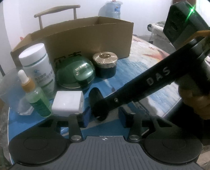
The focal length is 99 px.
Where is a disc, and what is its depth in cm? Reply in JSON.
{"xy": [95, 97], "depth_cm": 15.5}
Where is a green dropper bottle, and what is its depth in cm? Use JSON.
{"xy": [38, 99], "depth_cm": 12.9}
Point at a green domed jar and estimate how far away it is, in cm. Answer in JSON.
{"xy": [76, 73], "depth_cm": 16.6}
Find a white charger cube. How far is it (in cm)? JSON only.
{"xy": [69, 103], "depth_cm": 15.1}
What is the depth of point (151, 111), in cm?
17.3
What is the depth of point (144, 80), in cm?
9.0
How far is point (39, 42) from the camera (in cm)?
14.7
